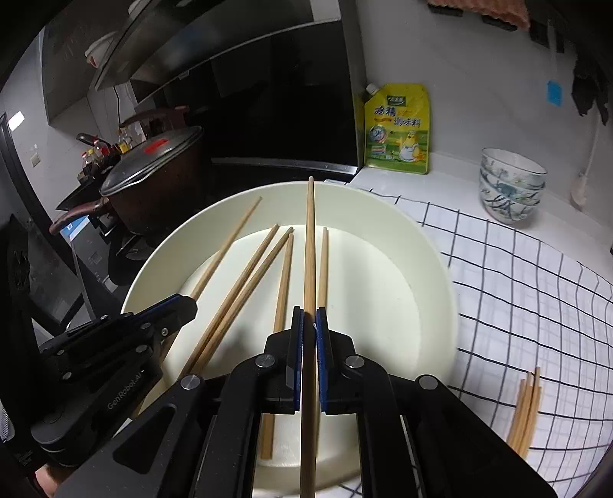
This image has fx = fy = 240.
* **pixel x=166, y=361 depth (from camera):** 19.5 centimetres
* **pixel x=318, y=276 distance to camera:** 24.0 centimetres
* **viewer distance to pixel x=364, y=318:** 20.1 centimetres
* **depth at pixel x=421, y=154:** 37.1 centimetres
* **front-most of pixel x=469, y=198, pixel x=320, y=157:** pixel x=469, y=198
* **distance camera to pixel x=210, y=236:** 27.6 centimetres
* **pixel x=320, y=157–pixel x=318, y=276 distance:** 30.5 centimetres
* **range pixel x=364, y=318 to pixel x=469, y=198:** 31.0 centimetres
